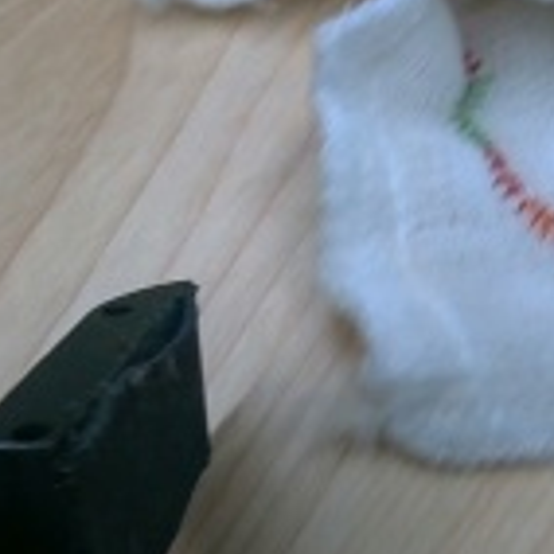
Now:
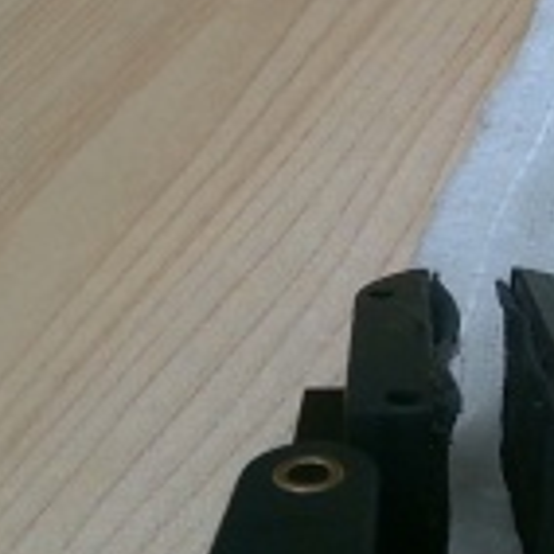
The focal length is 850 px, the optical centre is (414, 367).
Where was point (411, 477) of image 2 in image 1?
on the gripper
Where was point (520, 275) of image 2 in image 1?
on the gripper
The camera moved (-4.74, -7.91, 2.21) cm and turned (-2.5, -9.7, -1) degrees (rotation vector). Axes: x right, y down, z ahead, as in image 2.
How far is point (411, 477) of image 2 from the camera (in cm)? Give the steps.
Match in image 1: it moves with the camera, so can't triangulate
Depth ≈ 8.2 cm
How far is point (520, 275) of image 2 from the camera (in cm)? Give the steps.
Match in image 1: it moves with the camera, so can't triangulate
Depth ≈ 10.7 cm
